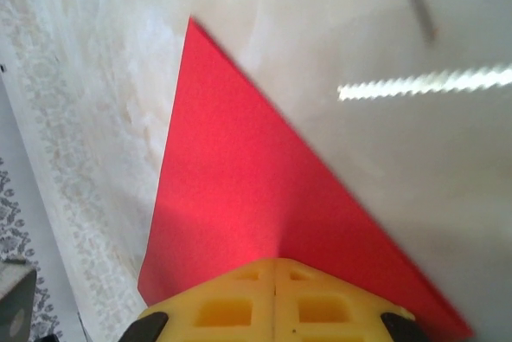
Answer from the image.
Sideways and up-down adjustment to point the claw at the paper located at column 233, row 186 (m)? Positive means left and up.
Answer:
(0.013, 0.019)
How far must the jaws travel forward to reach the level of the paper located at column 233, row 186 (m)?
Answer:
0.015
